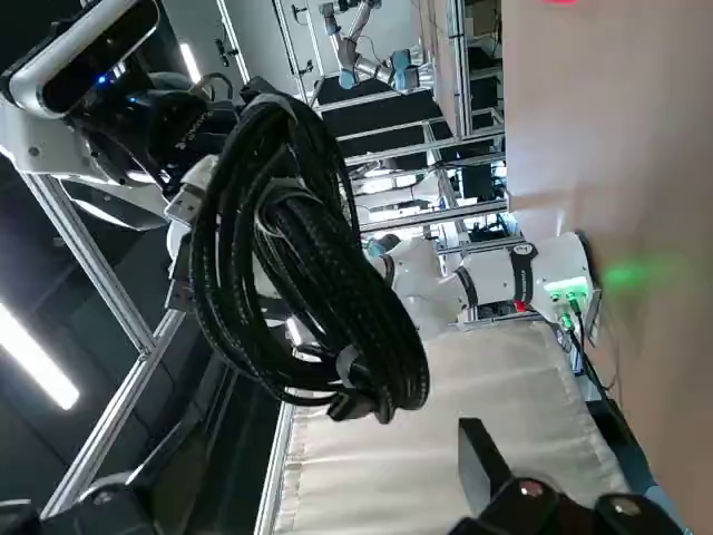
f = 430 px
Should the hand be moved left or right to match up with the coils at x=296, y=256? left
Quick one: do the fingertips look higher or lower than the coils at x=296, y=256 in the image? lower
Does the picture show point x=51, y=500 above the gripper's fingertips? no
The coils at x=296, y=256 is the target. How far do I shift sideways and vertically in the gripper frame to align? left 0.017 m, up 0.057 m
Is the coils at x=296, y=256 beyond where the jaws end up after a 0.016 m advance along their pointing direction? yes
